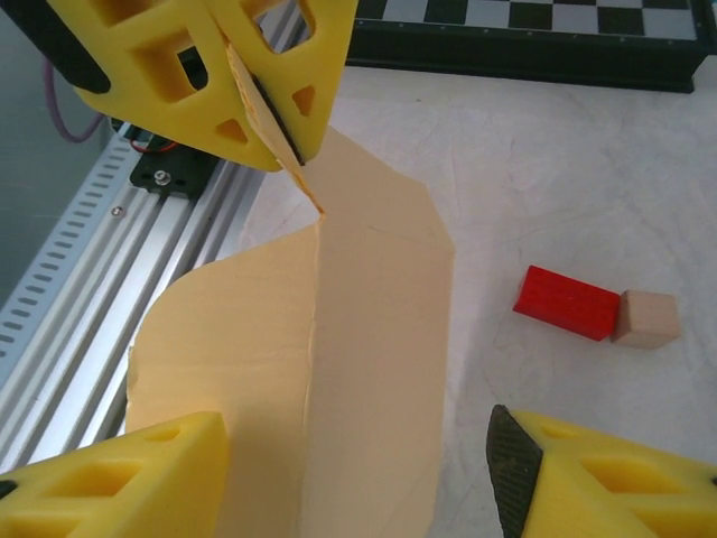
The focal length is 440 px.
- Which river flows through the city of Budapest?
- The Danube flows through the city of Budapest.
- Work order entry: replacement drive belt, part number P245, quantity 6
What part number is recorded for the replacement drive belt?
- Part number P245
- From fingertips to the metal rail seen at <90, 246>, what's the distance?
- 37.1 cm.
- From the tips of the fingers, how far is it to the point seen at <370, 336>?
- 3.6 cm.
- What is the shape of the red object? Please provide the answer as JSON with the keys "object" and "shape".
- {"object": "red object", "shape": "rectangular block"}
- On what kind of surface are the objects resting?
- The objects are resting on a pale, whitish flat surface.
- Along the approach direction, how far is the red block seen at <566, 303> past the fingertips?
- 19.8 cm.
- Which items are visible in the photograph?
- The photograph shows yellow gripper parts, a creased tan sheet, a red block, a small wooden cube, a metal rail and part of a checkered board.
